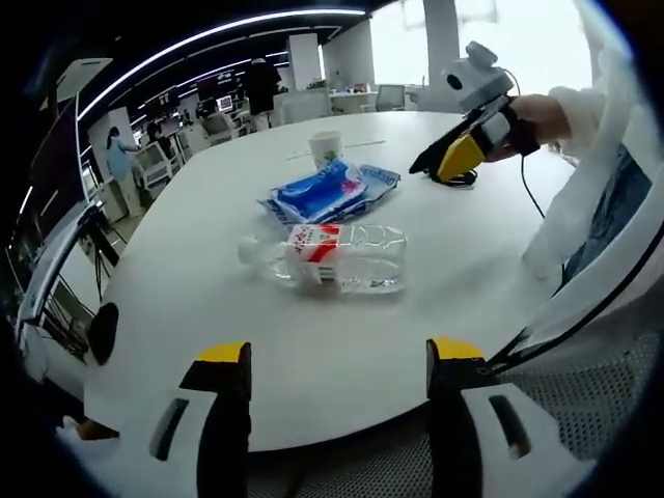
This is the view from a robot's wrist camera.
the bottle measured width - 58 millimetres.
